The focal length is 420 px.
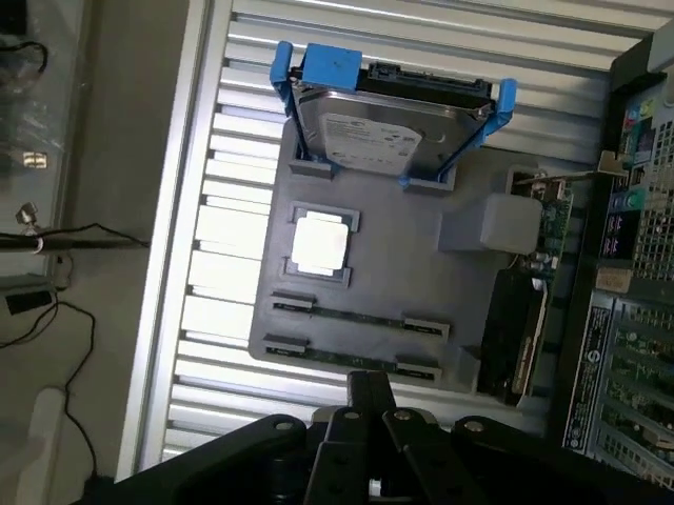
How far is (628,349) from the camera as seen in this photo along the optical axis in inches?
12.27

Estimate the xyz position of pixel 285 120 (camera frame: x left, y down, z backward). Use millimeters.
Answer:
(43, -118, -358)

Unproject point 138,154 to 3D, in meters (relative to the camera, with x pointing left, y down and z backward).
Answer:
(0.577, -0.301, -1.201)

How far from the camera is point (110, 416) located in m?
1.232

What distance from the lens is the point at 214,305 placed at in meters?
0.360

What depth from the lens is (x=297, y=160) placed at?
1.024 feet

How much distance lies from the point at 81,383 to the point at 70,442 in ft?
0.600

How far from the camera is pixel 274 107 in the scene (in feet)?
1.174

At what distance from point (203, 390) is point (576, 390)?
1.033ft

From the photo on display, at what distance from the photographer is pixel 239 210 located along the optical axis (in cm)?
36.0

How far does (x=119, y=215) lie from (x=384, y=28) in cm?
109.2

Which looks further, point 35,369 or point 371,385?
point 35,369

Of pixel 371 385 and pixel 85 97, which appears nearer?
pixel 371 385

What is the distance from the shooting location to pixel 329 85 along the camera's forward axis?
194 mm

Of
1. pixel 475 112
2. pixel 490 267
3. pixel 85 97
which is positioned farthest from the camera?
pixel 85 97

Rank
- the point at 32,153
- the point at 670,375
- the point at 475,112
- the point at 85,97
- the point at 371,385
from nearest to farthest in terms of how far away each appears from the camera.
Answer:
1. the point at 371,385
2. the point at 475,112
3. the point at 670,375
4. the point at 32,153
5. the point at 85,97

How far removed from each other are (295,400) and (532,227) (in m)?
0.247

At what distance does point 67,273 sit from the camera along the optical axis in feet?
4.022

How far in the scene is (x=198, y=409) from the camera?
1.186 feet

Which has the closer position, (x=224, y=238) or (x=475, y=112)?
(x=475, y=112)

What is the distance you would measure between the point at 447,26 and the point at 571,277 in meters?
0.240

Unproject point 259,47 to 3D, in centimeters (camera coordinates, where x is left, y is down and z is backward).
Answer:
(6.7, -18.3, -36.0)

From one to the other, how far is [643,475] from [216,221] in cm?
36.9
